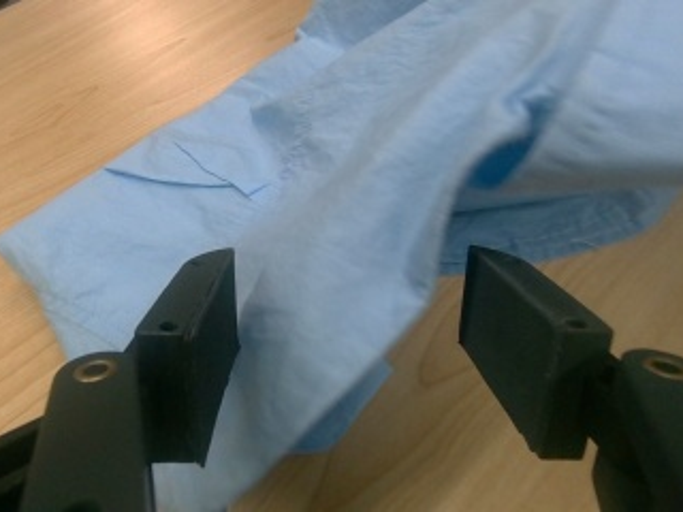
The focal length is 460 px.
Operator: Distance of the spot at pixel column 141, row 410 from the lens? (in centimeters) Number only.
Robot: 6.0
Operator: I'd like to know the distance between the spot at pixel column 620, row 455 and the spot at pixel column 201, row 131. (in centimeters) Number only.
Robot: 22.1
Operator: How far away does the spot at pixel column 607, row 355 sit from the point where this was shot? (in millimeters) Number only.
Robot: 74
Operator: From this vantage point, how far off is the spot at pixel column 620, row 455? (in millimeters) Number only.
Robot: 68
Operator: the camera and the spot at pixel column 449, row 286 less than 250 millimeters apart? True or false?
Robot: true
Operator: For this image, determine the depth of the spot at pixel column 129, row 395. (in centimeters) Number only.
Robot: 6.1
